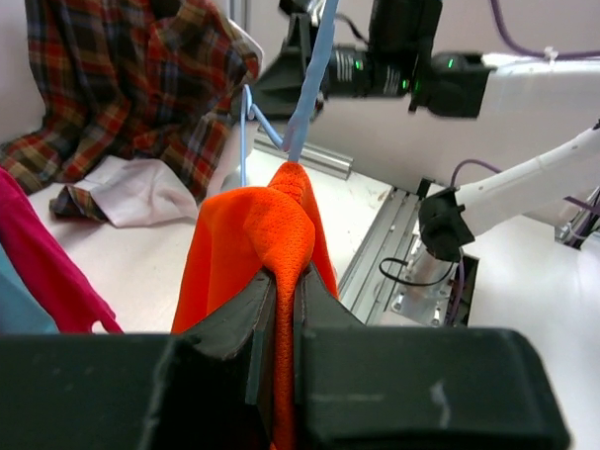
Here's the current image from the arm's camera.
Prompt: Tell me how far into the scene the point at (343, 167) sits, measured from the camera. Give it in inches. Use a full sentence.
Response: Measured from the camera, the point at (343, 167) is 33.4 inches away.

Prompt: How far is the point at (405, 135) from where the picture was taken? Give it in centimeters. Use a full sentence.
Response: The point at (405, 135) lies at roughly 83.1 centimeters from the camera.

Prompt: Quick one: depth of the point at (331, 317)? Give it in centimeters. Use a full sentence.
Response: From the lens, the point at (331, 317) is about 8.7 centimeters away.

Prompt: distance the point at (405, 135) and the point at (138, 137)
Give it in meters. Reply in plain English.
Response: Straight-line distance, the point at (405, 135) to the point at (138, 137): 0.546 meters.

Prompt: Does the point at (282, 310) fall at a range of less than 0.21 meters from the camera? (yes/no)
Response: yes

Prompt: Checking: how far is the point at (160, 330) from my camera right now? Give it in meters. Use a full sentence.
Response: From the viewpoint of this photo, the point at (160, 330) is 0.535 meters away.

